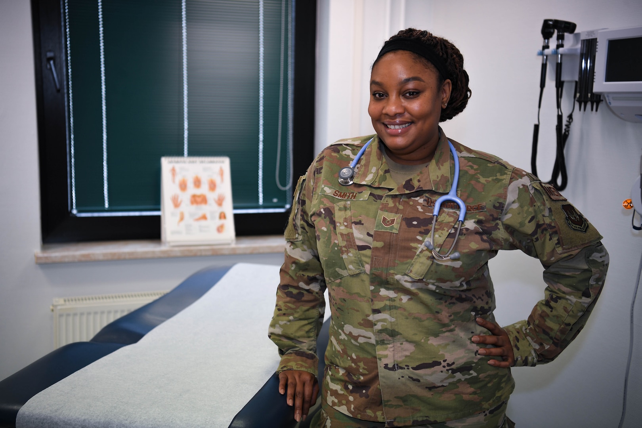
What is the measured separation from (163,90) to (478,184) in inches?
77.8

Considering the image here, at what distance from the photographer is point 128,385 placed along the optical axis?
4.27 ft

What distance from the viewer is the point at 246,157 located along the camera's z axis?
9.10ft

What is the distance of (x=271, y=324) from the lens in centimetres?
125

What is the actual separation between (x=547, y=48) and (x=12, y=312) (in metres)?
2.49

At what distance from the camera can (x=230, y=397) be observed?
126cm

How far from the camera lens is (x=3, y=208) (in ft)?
7.46

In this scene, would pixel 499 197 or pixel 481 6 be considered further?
pixel 481 6

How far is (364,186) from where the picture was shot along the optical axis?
1135mm

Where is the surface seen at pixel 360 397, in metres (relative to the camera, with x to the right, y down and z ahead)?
(0.09, 0.40, 1.10)

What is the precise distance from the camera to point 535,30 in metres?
1.87

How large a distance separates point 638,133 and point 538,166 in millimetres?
379

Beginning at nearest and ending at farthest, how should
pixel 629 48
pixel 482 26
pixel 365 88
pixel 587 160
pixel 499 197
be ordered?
pixel 499 197
pixel 629 48
pixel 587 160
pixel 482 26
pixel 365 88

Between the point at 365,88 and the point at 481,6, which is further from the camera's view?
the point at 365,88

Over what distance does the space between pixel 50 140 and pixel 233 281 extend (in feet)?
3.88

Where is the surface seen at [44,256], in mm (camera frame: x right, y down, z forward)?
(-1264, 193, 2318)

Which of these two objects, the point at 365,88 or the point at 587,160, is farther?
the point at 365,88

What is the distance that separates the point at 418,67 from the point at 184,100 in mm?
1838

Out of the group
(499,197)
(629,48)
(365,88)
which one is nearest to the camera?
(499,197)

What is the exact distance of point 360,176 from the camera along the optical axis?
3.75 ft

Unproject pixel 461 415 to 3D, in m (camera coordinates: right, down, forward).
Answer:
(0.30, 0.43, 1.07)

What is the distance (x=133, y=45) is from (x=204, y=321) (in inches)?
60.7

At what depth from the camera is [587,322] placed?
1.73 m
